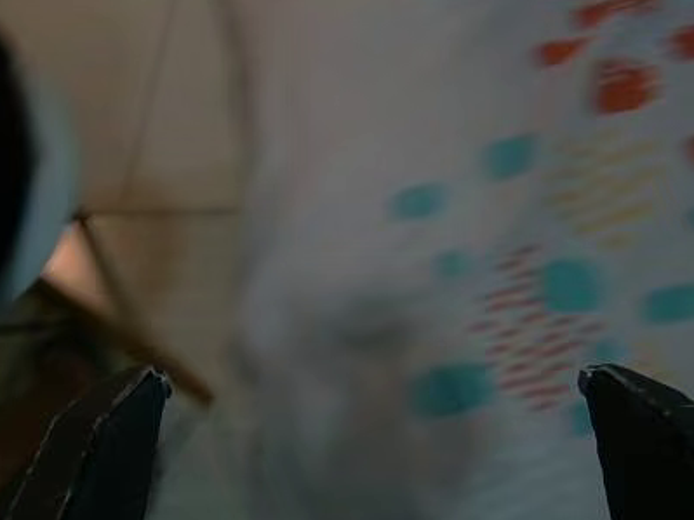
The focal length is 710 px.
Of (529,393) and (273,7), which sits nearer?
(529,393)

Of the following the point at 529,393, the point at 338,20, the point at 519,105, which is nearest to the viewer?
the point at 529,393

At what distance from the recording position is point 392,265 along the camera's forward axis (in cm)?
34.9

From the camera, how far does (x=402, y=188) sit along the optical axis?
36.0 cm

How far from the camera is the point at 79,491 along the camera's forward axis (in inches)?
2.90

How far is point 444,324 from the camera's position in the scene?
13.36 inches

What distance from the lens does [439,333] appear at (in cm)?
33.9

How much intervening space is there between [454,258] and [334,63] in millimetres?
136

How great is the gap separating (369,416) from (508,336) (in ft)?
0.250

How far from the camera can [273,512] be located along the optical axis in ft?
1.183

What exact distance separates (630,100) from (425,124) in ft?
0.340

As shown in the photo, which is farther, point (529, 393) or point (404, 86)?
point (404, 86)

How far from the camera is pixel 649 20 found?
15.58 inches

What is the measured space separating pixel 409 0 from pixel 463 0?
0.101ft

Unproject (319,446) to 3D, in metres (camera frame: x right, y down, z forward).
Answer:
(-0.014, 0.092, 0.344)

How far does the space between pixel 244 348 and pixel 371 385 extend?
69mm

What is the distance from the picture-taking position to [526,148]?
0.361 m

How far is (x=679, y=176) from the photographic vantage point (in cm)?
35.2

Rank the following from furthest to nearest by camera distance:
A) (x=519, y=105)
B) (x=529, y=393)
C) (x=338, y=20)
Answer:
(x=338, y=20) → (x=519, y=105) → (x=529, y=393)

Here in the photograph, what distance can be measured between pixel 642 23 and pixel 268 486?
0.316 metres

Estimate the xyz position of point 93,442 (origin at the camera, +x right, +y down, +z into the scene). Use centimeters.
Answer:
(-2.9, 2.1, 8.0)

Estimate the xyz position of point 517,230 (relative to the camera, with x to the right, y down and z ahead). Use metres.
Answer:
(0.082, -0.014, 0.347)
